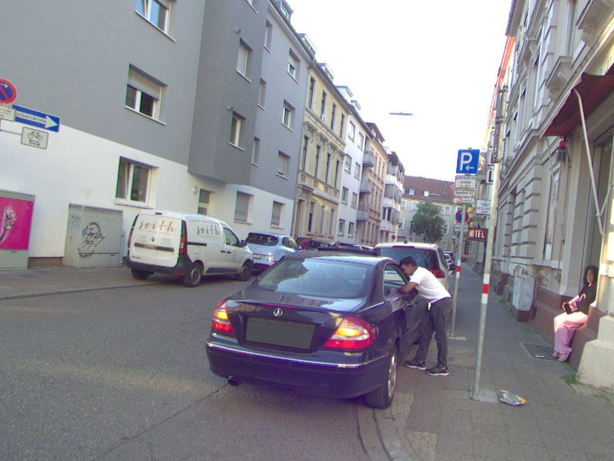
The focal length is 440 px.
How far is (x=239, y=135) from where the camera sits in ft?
60.3

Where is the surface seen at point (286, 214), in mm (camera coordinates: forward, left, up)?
(25976, 1120, 871)

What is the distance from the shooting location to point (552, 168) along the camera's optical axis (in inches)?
389

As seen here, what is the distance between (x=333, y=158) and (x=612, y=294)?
1161 inches

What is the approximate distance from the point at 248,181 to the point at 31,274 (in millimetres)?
9693

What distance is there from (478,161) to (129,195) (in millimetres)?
11093

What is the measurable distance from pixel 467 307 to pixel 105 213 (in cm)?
1033

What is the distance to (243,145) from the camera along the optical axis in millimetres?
18322

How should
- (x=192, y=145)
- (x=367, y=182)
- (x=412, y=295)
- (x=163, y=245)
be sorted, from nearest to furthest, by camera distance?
(x=412, y=295) → (x=163, y=245) → (x=192, y=145) → (x=367, y=182)

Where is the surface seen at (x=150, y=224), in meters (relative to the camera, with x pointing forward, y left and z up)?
(11.21, 3.78, 0.14)

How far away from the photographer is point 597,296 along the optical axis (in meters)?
5.97

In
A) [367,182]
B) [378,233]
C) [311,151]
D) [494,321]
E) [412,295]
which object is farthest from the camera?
[378,233]

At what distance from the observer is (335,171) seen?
3463 cm

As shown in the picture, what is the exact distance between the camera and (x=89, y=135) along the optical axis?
41.0ft

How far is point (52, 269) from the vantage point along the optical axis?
11.3 meters

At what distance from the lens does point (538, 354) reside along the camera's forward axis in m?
6.57

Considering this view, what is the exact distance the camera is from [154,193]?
1531cm

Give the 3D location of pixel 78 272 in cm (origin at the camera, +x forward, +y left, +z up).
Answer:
(1151, 558, -102)

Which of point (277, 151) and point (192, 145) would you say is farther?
point (277, 151)

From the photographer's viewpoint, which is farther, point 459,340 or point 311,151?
point 311,151

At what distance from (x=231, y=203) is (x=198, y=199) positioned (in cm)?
257

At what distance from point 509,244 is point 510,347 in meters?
10.7

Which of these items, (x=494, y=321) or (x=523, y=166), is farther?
(x=523, y=166)
